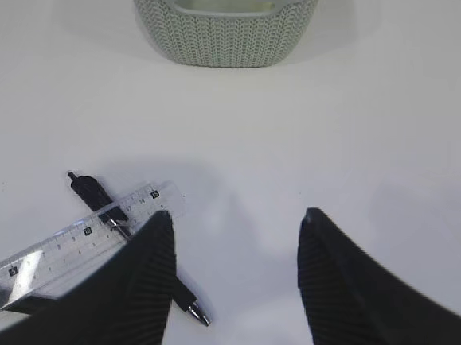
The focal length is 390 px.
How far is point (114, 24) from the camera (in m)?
0.372
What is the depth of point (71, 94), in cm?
33.1
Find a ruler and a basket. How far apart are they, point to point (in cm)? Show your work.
Ruler: pixel (71, 245), depth: about 26.1 cm
Basket: pixel (222, 19), depth: about 28.0 cm
Difference in the image plane: about 18.5 cm
Depth difference = 28.0 - 26.1 = 1.9 cm
Total distance = sqrt(difference in the image plane^2 + depth difference^2) = sqrt(18.5^2 + 1.9^2) = 18.6 cm
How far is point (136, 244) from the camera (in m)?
0.093
